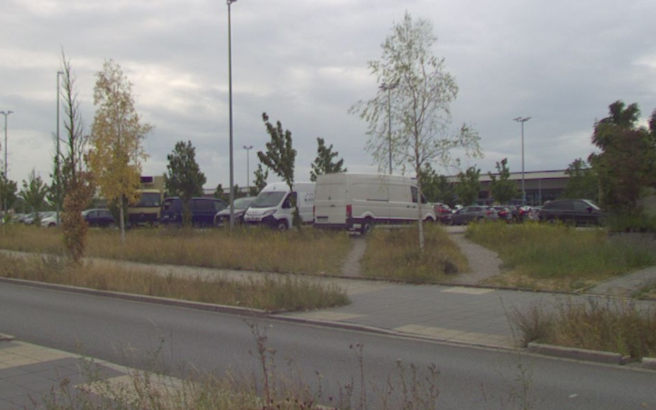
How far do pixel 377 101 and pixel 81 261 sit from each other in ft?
29.3

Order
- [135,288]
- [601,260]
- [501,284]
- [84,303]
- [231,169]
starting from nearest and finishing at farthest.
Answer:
[84,303], [135,288], [501,284], [601,260], [231,169]

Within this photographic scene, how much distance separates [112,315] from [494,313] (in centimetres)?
603

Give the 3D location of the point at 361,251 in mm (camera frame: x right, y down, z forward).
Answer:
(1103, 1563, 24850)

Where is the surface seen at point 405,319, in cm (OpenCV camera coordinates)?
(113, 167, 1095)

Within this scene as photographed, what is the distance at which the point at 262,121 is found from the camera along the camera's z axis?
27.2 m

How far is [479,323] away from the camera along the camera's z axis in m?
10.7

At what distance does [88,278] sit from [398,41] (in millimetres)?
9975

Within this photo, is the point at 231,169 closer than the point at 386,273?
No

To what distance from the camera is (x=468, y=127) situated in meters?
18.5

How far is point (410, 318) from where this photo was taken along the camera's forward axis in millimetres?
11080

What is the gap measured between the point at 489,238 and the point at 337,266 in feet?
28.4

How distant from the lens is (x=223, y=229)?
33.1m

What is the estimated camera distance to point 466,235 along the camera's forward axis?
3375 cm

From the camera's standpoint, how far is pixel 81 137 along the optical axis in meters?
17.1

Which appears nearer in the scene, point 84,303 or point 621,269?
point 84,303

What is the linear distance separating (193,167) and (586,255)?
20878 mm

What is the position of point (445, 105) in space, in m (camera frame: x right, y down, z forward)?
(3.05, -2.55, 19.34)

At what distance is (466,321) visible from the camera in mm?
10881

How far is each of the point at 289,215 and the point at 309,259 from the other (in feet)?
37.0

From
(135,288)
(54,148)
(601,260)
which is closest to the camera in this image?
(135,288)

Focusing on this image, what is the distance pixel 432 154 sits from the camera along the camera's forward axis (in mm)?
19367

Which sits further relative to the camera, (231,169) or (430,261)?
(231,169)
